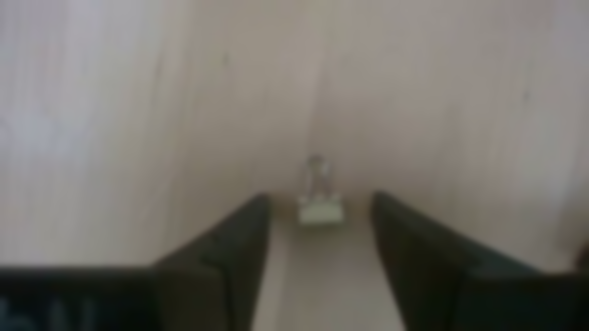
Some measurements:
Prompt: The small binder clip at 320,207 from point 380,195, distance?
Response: 2.1 centimetres

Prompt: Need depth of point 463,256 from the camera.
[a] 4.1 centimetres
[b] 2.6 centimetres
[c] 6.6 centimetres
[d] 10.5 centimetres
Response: [c] 6.6 centimetres

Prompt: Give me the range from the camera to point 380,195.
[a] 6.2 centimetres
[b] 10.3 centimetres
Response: [b] 10.3 centimetres

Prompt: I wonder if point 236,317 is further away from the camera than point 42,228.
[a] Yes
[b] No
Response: [b] No

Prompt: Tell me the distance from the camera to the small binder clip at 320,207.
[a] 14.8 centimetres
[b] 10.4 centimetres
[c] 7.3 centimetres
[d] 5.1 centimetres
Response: [b] 10.4 centimetres

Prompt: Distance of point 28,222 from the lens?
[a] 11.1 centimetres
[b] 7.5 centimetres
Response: [a] 11.1 centimetres

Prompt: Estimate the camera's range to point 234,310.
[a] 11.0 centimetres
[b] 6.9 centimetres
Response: [b] 6.9 centimetres

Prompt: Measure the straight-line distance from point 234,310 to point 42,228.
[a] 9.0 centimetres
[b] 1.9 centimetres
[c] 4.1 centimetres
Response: [a] 9.0 centimetres

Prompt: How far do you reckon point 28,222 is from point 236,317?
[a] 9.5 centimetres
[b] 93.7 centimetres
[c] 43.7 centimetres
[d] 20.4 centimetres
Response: [a] 9.5 centimetres

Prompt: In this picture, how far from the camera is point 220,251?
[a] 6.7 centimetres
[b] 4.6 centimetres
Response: [a] 6.7 centimetres

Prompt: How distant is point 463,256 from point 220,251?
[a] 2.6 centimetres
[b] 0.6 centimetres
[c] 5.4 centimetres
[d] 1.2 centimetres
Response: [c] 5.4 centimetres

